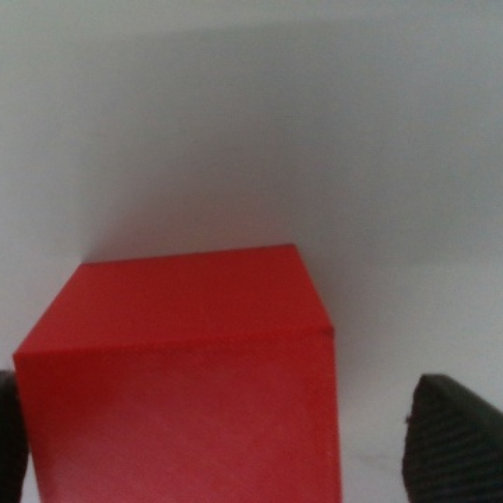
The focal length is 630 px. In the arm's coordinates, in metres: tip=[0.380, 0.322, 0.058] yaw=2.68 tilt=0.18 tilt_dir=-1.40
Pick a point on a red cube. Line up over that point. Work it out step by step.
Red cube: pixel (180, 377)
Where the gripper would land: (215, 418)
Error right in the image ~ -0.005 m
Error up in the image ~ 0.014 m
Image right, in the arm's axes = (cos(yaw), sin(yaw)) = (cos(2.68), sin(2.68)) = (-0.895, 0.445)
Image up, in the arm's axes = (-sin(yaw), cos(yaw)) = (-0.445, -0.895)
Move = error right * image right + error up * image up = -0.005 * (-0.895, 0.445) + 0.014 * (-0.445, -0.895) = (-0.002, -0.015) m
Goal = tip + move = (0.380, 0.322) + (-0.002, -0.015) = (0.378, 0.307) m
Length of the move = sqrt((-0.002)**2 + (-0.015)**2) = 0.015 m
Lined up already (within 0.02 m)? 0.015 < 0.02, so yes
